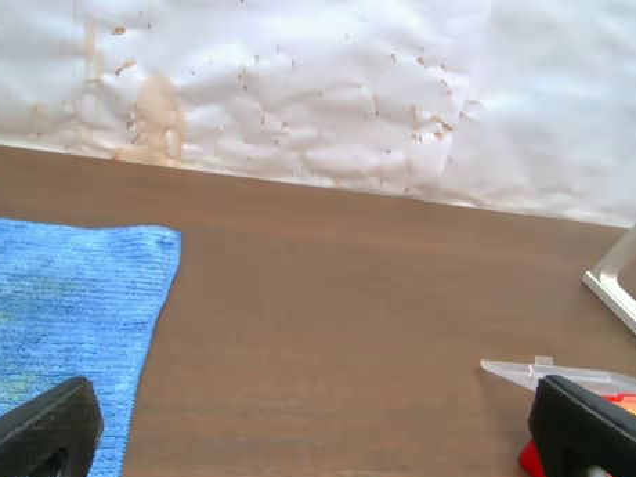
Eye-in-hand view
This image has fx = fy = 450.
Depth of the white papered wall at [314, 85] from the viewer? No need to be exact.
roughly 0.57 meters
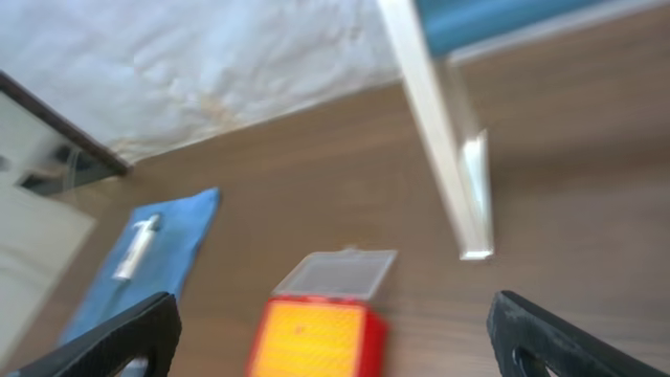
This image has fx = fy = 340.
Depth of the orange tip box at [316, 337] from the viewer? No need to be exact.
roughly 0.33 meters
